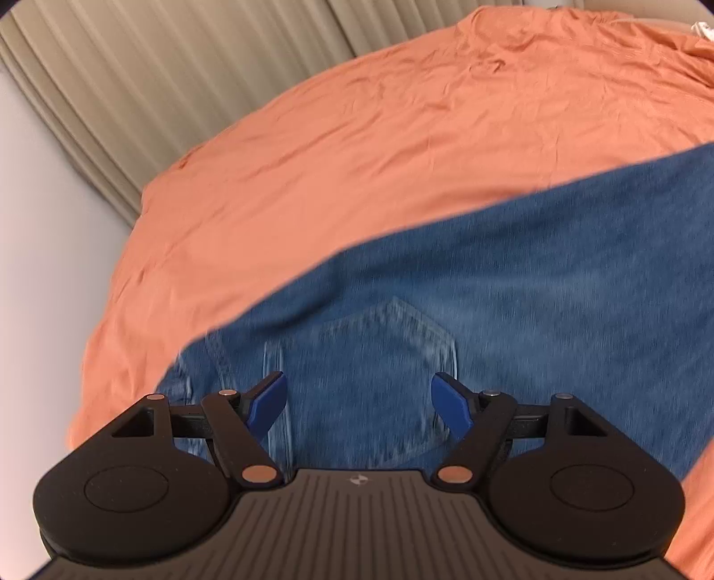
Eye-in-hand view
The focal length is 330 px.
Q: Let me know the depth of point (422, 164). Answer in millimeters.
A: In camera coordinates, point (422, 164) has a depth of 383 mm.
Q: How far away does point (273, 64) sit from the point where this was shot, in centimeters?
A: From where the picture was taken, point (273, 64) is about 111.8 cm away.
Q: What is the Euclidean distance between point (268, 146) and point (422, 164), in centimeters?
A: The distance from point (268, 146) to point (422, 164) is 38.6 cm.
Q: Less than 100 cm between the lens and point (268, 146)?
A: Yes
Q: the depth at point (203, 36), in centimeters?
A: The range from the camera to point (203, 36) is 91.1 cm.
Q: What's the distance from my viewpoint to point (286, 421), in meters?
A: In this image, the depth of point (286, 421) is roughly 0.215 m.
